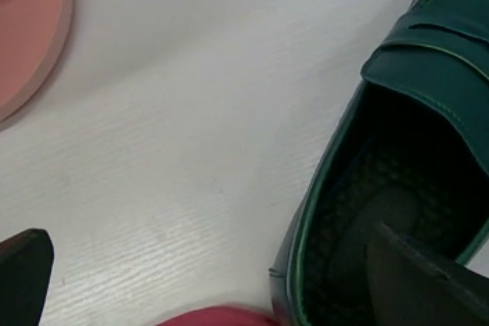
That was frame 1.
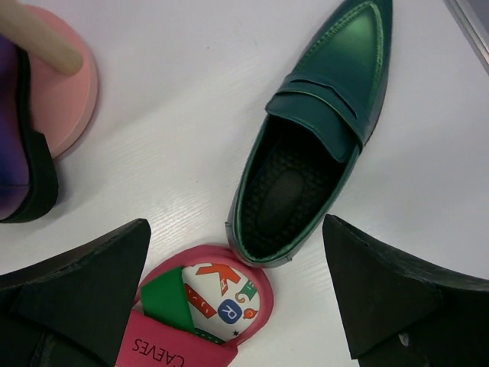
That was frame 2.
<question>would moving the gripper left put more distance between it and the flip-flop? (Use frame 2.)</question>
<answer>No</answer>
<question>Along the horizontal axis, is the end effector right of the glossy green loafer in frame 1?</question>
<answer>No</answer>
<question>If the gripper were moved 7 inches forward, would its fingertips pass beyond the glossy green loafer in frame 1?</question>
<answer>Yes</answer>
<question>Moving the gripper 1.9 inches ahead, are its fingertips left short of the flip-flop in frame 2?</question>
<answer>No</answer>
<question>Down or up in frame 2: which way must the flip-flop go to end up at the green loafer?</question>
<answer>Up</answer>
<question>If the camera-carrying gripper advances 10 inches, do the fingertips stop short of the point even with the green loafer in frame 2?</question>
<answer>No</answer>
